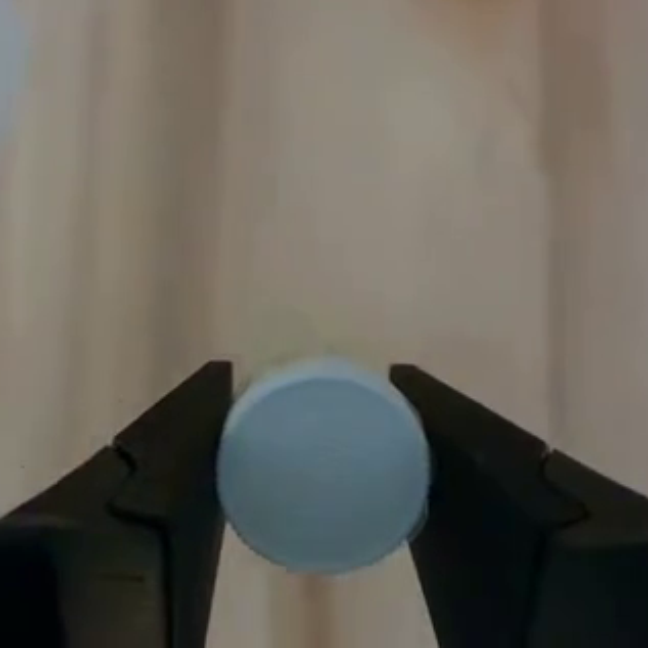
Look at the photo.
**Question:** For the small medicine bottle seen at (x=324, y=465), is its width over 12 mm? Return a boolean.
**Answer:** True

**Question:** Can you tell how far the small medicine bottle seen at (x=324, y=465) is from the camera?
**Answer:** The depth of the small medicine bottle seen at (x=324, y=465) is 0.080 m.

